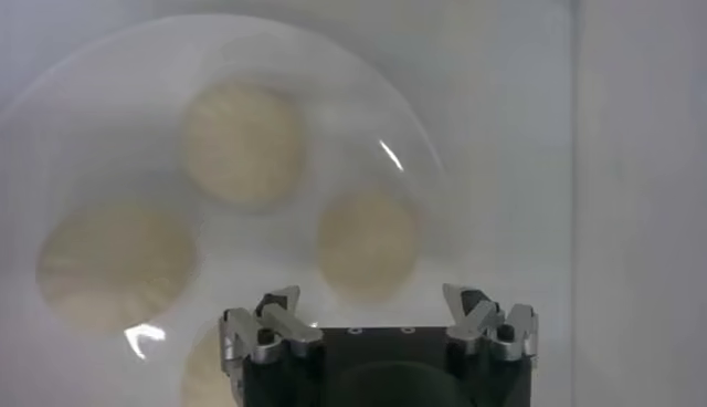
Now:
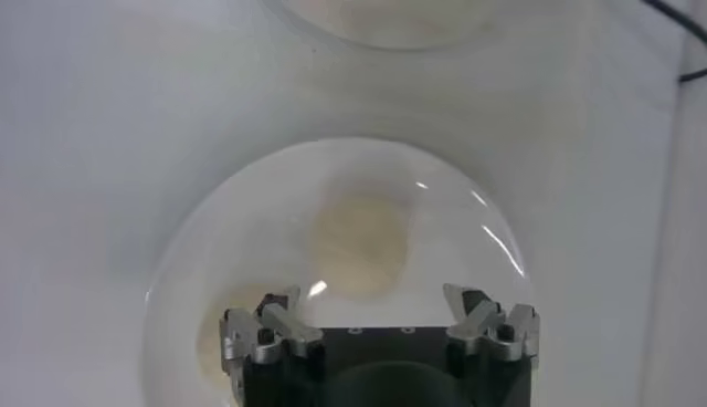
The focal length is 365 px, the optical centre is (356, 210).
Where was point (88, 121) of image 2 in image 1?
out of view
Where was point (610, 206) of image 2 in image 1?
[519, 97]
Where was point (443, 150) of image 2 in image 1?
[334, 40]
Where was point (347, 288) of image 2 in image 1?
[239, 200]
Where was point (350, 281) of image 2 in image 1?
[242, 191]
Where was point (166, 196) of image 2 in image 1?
out of view
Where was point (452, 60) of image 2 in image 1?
out of view
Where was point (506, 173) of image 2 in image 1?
[408, 64]
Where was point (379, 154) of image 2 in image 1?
[254, 34]
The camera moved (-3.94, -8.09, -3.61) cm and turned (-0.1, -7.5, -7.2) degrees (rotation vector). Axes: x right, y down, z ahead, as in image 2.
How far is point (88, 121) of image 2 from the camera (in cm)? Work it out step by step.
Match in image 1: out of view, so can't triangulate
Depth ≈ 26.7 cm
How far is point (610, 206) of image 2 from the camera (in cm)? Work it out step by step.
Match in image 1: (519, 97)
Lens distortion: small
Corrected for the turn = (519, 97) rotated by (0.1, 7.5, 7.2) degrees = (595, 114)
Shift in y = 114 - 206 = -92 px
Pixels from centre = 114 - 210 = -96 px
Depth = (focal length × move down - pixels from centre × move ahead) / shift = (365 × (-8.09) - (-96) × (-3.61)) / (-92) = (-2952.85 - 346.56) / (-92) = -3299.41 / (-92) = 35.9 cm
